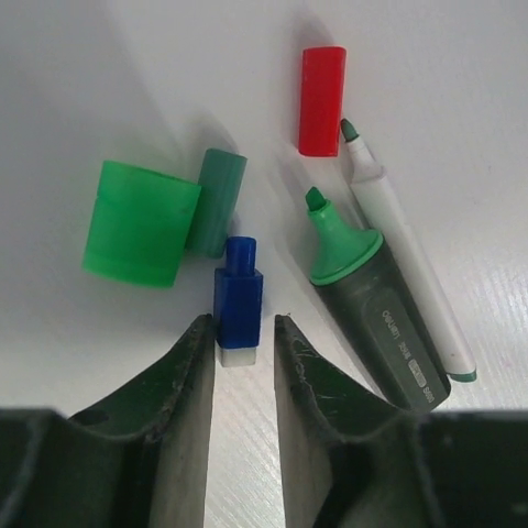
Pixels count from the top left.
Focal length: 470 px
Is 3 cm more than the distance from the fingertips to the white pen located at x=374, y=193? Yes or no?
No
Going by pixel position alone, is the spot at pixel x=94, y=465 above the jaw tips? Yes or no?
No
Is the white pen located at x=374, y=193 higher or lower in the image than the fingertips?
Higher
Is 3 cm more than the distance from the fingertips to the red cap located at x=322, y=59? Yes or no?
No
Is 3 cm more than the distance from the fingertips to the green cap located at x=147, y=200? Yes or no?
No
